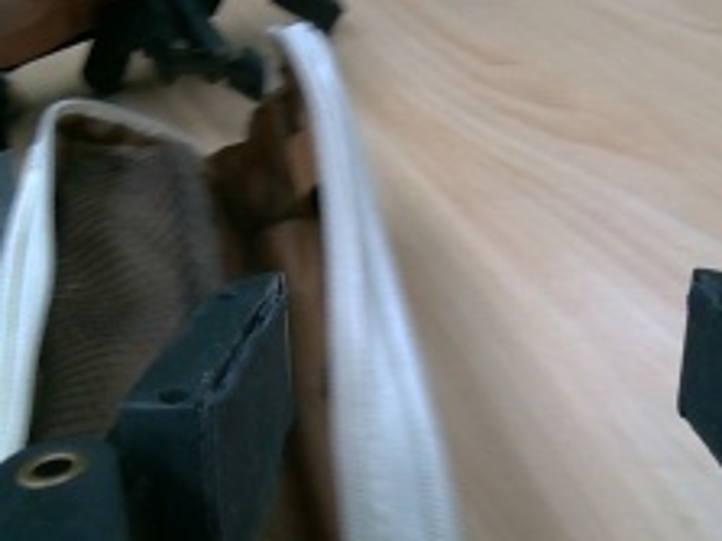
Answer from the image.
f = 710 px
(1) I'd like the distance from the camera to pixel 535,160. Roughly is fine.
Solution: Looks like 12 inches.
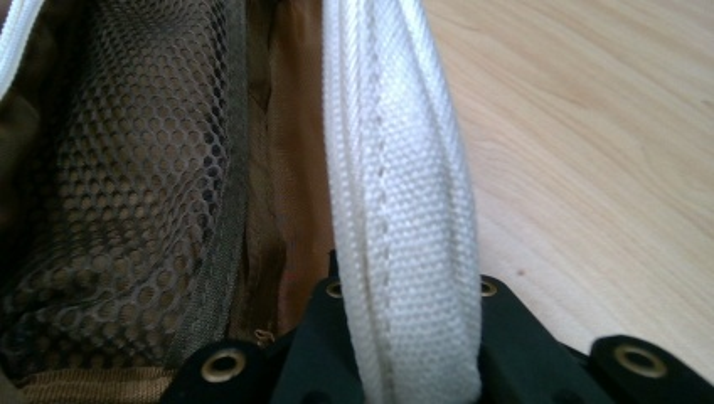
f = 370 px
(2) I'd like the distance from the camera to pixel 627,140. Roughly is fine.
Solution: Looks like 9 inches.
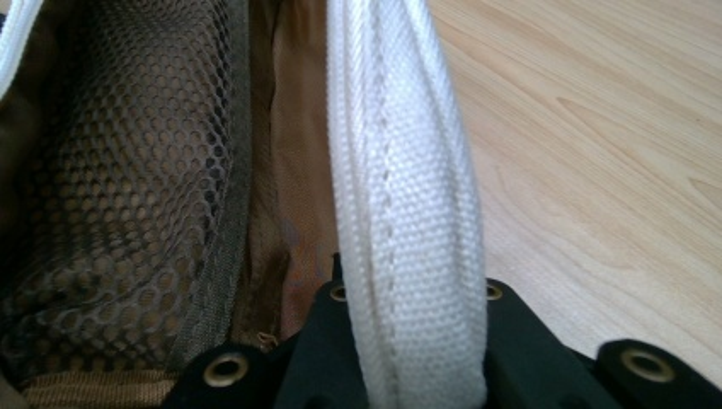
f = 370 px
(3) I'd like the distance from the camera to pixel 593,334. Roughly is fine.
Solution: Looks like 6 inches.
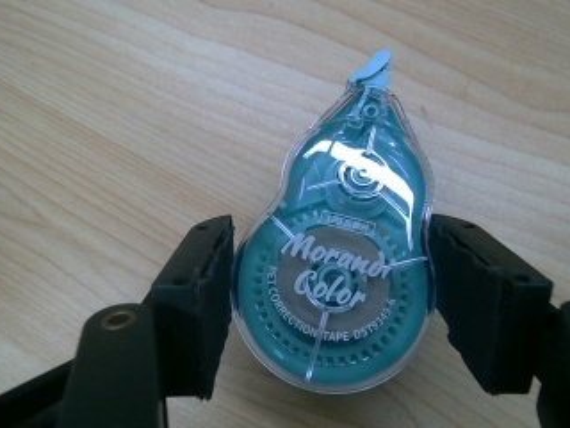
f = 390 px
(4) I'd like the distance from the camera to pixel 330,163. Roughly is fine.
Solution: Looks like 4 inches.
